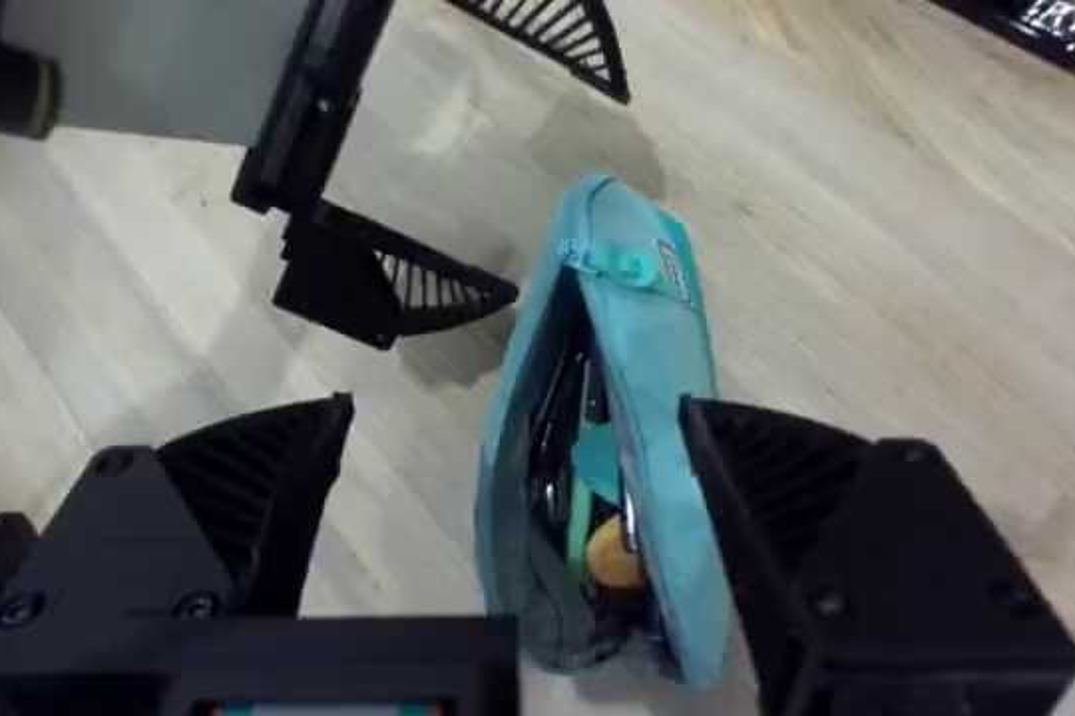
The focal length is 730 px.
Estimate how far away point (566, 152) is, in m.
0.43
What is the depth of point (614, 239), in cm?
32.0
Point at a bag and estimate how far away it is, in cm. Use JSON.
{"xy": [612, 291], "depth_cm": 31.0}
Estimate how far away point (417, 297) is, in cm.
32.7
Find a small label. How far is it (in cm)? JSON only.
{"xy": [661, 245], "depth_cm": 35.3}
